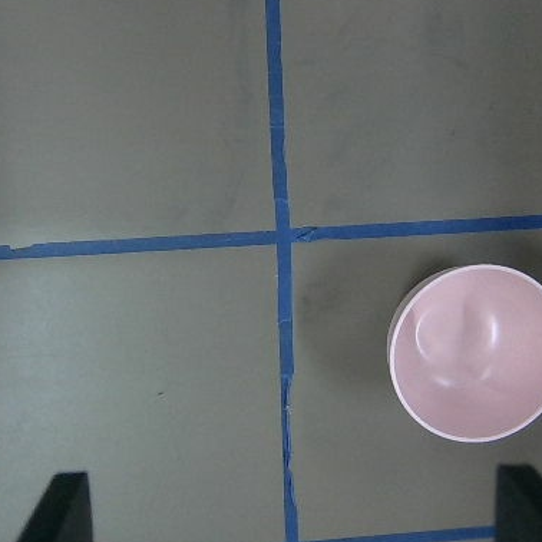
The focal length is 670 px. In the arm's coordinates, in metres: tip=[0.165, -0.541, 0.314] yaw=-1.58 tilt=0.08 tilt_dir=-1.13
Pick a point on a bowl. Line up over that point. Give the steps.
Bowl: at (476, 343)
Going straight down, the gripper lands at: (230, 296)
Error right in the picture: about 0.175 m
Error up in the picture: about -0.040 m
Picture right, in the arm's axes = (cos(yaw), sin(yaw)) = (cos(-1.58), sin(-1.58)) = (-0.009, -1.000)
Picture up, in the arm's axes = (-sin(yaw), cos(yaw)) = (1.000, -0.009)
Move = error right * picture right + error up * picture up = 0.175 * (-0.009, -1.000) + (-0.040) * (1.000, -0.009) = (-0.042, -0.175) m
Goal = tip + move = (0.165, -0.541) + (-0.042, -0.175) = (0.123, -0.716) m
Distance to move = sqrt((-0.042)^2 + (-0.175)^2) = 0.180 m
Lined up already (within 0.02 m)? 0.180 >= 0.02, so no
